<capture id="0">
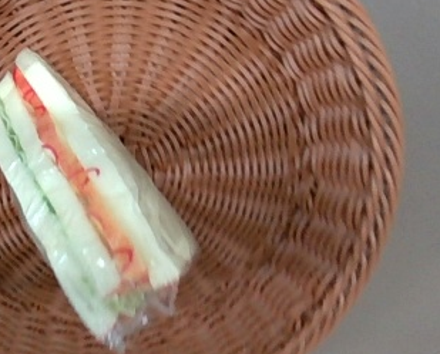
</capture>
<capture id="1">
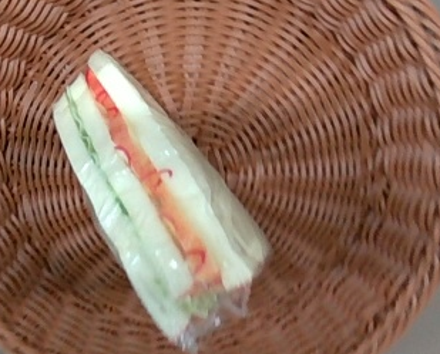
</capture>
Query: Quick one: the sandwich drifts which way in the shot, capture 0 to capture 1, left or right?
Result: right
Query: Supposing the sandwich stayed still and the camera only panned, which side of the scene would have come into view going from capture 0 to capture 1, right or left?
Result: left
